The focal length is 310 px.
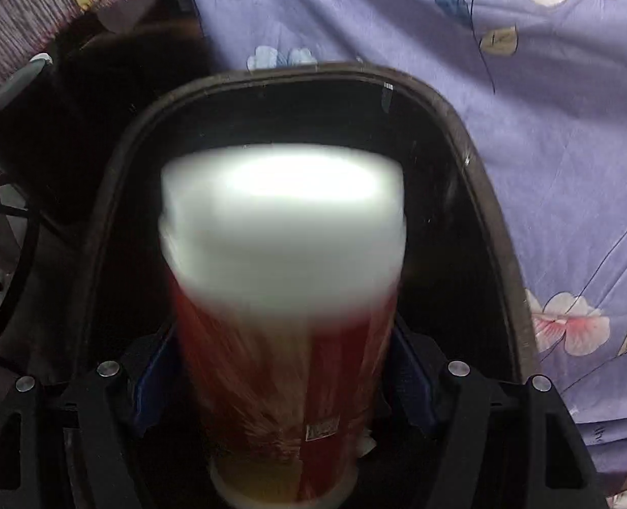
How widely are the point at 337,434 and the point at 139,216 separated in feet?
0.529

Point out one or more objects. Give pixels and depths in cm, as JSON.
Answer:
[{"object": "open black bin", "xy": [481, 182], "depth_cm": 13.9}]

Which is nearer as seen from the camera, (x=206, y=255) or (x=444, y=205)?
(x=206, y=255)

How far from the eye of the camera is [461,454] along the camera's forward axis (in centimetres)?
5.2

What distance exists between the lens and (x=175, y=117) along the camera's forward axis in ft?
0.598

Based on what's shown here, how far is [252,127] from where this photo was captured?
0.707 ft

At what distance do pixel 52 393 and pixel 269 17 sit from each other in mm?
412

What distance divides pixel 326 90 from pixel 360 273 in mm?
164

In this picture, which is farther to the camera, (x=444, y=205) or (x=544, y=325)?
(x=544, y=325)

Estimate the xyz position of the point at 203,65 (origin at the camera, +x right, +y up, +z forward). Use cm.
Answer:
(-16.5, 28.8, 39.4)

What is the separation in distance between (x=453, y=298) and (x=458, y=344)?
0.088 feet

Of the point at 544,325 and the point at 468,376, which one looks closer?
the point at 468,376

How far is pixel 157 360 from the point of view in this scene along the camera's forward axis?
0.081 meters

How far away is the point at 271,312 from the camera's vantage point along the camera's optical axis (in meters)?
0.069

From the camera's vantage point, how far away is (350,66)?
0.184m

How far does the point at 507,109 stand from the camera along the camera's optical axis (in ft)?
0.787

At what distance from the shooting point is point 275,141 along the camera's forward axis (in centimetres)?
23.0

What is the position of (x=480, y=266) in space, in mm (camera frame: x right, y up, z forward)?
(81, -7, 136)
